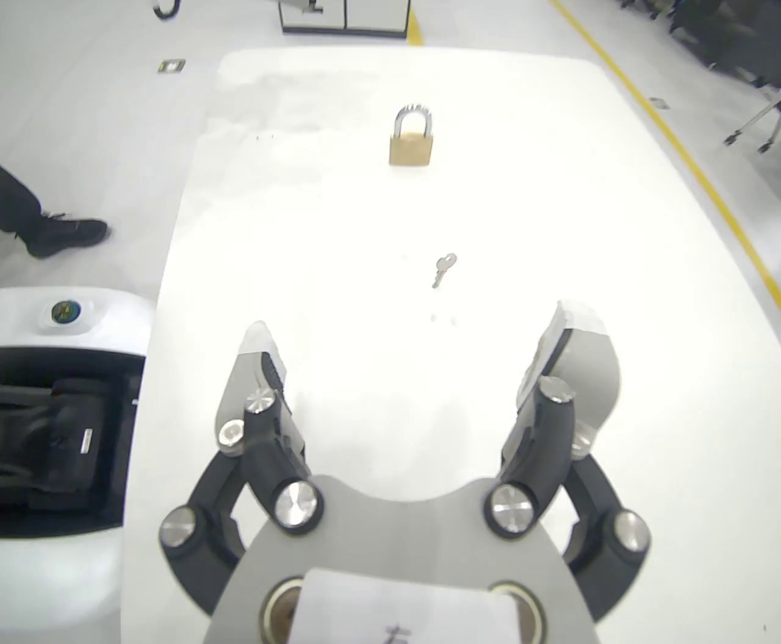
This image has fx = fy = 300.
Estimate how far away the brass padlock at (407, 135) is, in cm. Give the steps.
True size ≈ 4.0 cm
Edge pixels: (393, 135), (432, 135)
Apparent size = 432 - 393 = 39 px
Distance from the camera = focal length · true size / apparent size = 300 · 4.0 / 39 = 30.8 cm
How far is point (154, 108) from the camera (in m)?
1.284
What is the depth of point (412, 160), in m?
0.316
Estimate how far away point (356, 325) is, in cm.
23.5
